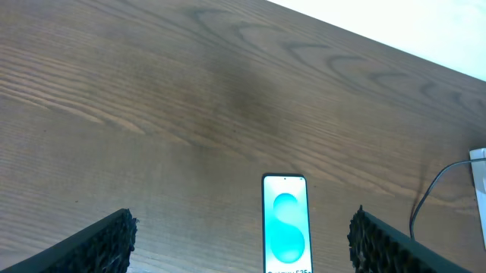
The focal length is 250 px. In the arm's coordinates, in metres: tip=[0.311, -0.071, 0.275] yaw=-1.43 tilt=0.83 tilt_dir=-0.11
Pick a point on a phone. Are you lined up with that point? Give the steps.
Phone: at (287, 253)
Where the gripper would land, going straight down: (191, 223)
Gap right in the image ≈ 0.144 m
Gap up in the image ≈ -0.042 m
Image right, in the arm's axes = (cos(yaw), sin(yaw)) = (cos(-1.43), sin(-1.43)) = (0.140, -0.990)
Image up, in the arm's axes = (-sin(yaw), cos(yaw)) = (0.990, 0.140)
Move = gap right * image right + gap up * image up = 0.144 * (0.140, -0.990) + (-0.042) * (0.990, 0.140) = (-0.021, -0.148) m
Goal = tip + move = (0.311, -0.071) + (-0.021, -0.148) = (0.290, -0.219) m
Distance to move = sqrt((-0.021)^2 + (-0.148)^2) = 0.149 m
Lined up (within 0.02 m)? 0.149 >= 0.02, so no
